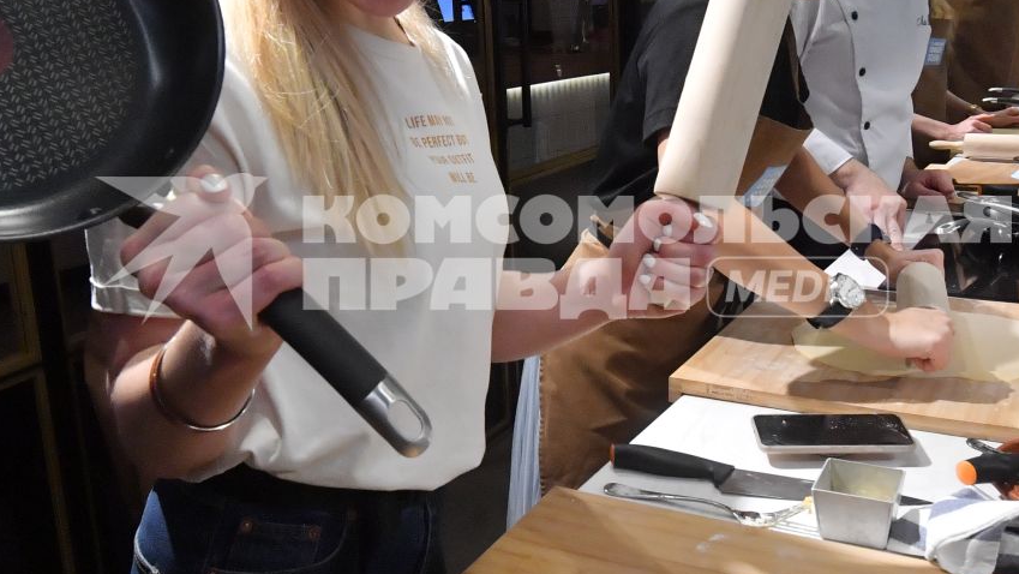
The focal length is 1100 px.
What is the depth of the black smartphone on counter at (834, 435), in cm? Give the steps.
Edge pixels: (757, 436), (912, 436)
Physical size parallel to the image plane ≈ 16.0 cm
Size in the image = 912 - 757 = 155 px
Distance from the camera = focal length × physical size / size in the image = 1100 × 16.0 / 155 = 113.5 cm
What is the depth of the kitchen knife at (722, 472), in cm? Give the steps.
Edge pixels: (612, 452), (807, 496)
Physical size parallel to the image plane ≈ 19.3 cm
Size in the image = √((807 - 612)² + (496 - 452)²) = 200 px
Distance from the camera = focal length × physical size / size in the image = 1100 × 19.3 / 200 = 106.2 cm
